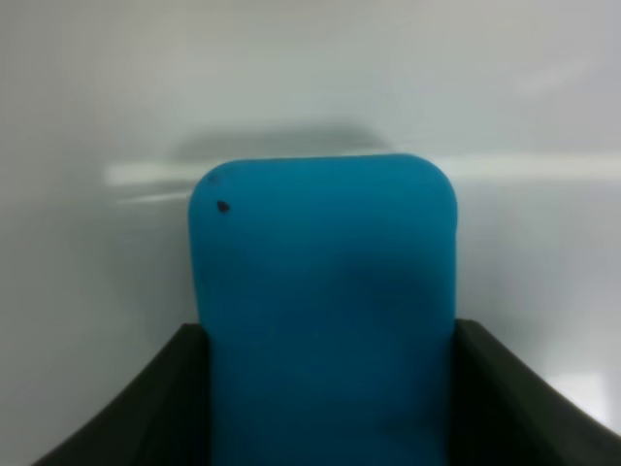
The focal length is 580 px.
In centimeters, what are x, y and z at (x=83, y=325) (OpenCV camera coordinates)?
(-5.5, 2.2, 14.5)

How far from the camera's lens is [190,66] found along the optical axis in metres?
0.143

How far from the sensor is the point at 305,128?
144 mm

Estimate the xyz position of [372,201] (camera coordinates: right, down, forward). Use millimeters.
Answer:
(13, -7, 117)

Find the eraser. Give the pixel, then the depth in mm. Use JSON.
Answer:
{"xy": [326, 312], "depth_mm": 120}

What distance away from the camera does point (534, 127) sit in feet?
0.476

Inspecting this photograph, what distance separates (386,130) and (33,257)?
0.300 ft

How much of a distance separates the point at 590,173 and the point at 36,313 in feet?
0.460

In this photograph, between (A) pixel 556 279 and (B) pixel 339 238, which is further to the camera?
(A) pixel 556 279

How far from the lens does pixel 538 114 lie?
14.5 cm

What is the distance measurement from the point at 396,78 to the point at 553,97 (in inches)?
1.53

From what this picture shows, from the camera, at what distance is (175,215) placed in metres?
0.145

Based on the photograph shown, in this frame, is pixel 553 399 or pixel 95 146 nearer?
pixel 553 399

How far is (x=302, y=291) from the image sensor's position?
0.120m

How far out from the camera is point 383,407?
12.2 centimetres

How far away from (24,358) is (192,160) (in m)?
0.064

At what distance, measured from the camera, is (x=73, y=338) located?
0.145 metres
